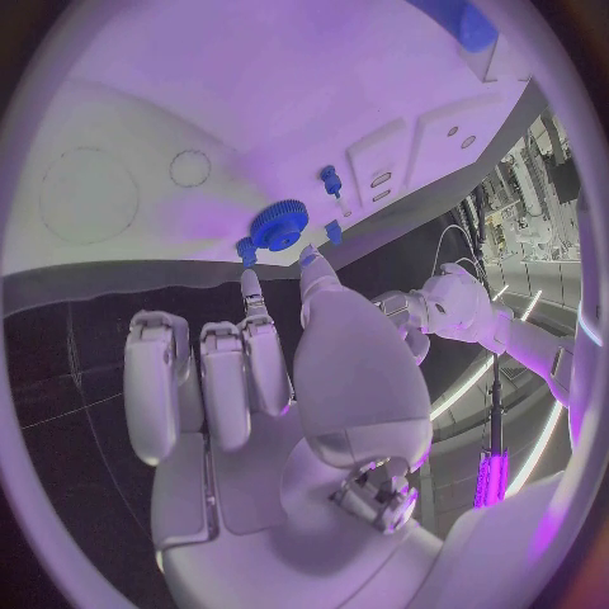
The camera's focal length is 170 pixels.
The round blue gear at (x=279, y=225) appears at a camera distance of 0.15 metres.
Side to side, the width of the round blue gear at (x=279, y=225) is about 0.06 metres.
